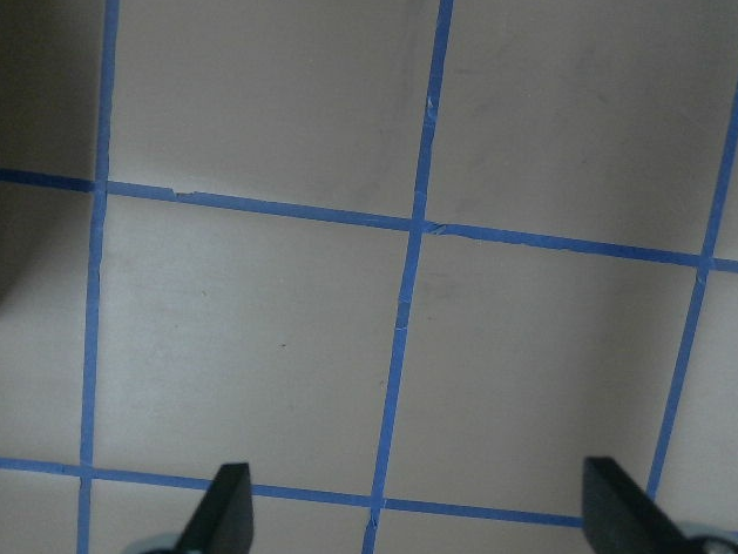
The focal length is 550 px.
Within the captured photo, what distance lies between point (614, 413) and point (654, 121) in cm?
24.2

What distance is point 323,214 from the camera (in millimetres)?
429

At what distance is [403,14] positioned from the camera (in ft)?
1.333

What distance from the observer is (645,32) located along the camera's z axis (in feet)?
1.354

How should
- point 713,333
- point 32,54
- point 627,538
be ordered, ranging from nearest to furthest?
point 627,538, point 32,54, point 713,333

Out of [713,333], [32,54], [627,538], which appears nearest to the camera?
[627,538]

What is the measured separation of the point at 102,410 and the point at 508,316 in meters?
0.343

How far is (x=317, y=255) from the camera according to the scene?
1.426 ft

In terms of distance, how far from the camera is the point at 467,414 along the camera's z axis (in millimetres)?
460

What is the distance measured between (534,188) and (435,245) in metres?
0.090

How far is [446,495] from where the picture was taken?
0.471 metres

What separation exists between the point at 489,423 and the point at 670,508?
0.604 feet

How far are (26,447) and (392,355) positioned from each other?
0.315 meters

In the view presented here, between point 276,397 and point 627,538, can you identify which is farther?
point 276,397

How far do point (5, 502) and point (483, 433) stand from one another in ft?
1.347

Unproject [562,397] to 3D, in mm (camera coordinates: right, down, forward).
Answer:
(163, 101, 459)

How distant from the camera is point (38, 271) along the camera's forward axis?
43.1 cm

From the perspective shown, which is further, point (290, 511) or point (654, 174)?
point (290, 511)

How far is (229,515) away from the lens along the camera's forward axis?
0.125 metres

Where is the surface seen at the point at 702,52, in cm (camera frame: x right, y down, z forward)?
(25.7, -17.3, 41.6)

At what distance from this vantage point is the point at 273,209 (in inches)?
16.83

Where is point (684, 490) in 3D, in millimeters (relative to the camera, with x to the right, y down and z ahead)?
(278, 187, 476)

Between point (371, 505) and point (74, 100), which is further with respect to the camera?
point (371, 505)
